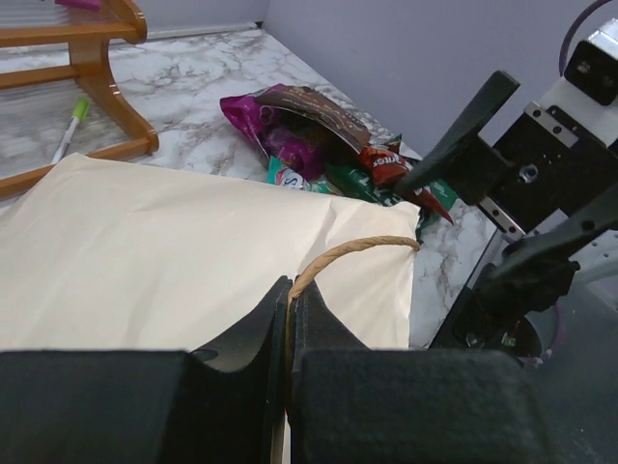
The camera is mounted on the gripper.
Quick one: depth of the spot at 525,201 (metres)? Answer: 0.312
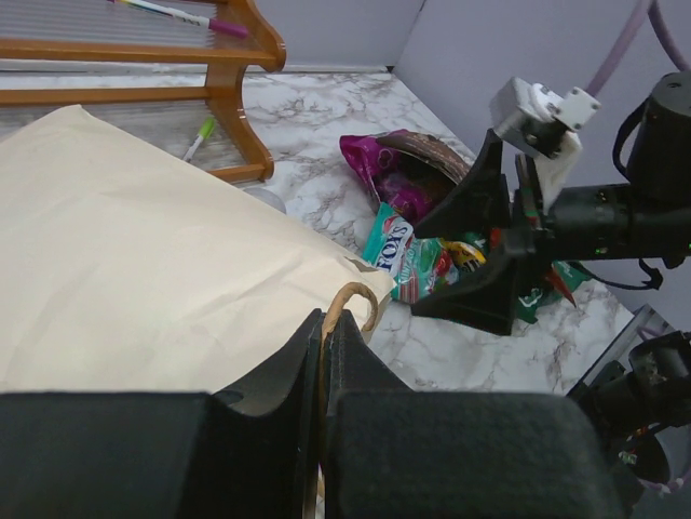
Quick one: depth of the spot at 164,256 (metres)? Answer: 0.222
